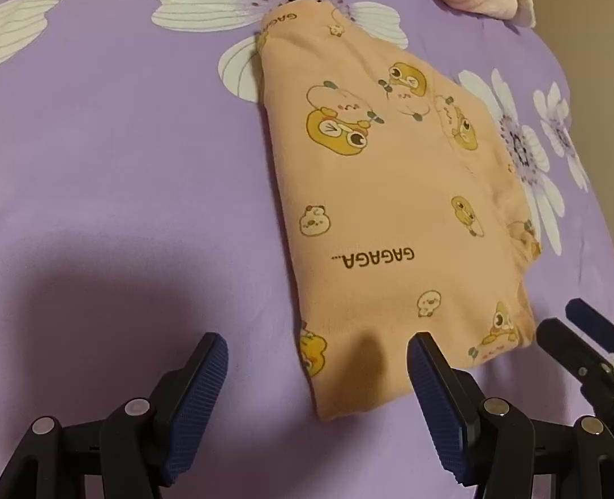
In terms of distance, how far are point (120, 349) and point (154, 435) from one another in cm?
4.8

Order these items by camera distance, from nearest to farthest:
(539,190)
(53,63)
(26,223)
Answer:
(26,223), (53,63), (539,190)

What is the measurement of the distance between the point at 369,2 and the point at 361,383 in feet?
1.157

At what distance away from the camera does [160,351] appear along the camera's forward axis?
115 mm

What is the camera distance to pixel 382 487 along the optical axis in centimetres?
13.1

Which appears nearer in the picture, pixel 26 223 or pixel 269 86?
pixel 26 223

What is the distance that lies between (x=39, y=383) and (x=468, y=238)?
20.7 cm

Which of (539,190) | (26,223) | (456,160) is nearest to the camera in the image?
(26,223)

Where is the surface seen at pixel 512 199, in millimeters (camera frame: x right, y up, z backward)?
(156, 38, -231)

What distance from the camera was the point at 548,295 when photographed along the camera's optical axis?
0.894 feet

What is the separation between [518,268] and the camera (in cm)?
20.5

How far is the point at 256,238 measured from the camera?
152 mm

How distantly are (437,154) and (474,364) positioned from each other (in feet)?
0.408

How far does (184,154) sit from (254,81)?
72mm

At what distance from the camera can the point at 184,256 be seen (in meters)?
0.133

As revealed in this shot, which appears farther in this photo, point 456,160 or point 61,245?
point 456,160

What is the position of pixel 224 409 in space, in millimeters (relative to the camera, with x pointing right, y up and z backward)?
(-31, -59, -117)

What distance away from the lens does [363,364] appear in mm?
137

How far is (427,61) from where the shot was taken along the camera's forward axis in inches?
12.16

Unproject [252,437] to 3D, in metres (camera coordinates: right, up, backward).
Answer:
(-0.021, -0.070, -0.117)

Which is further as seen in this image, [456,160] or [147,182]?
[456,160]

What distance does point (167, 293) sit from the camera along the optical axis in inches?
4.90
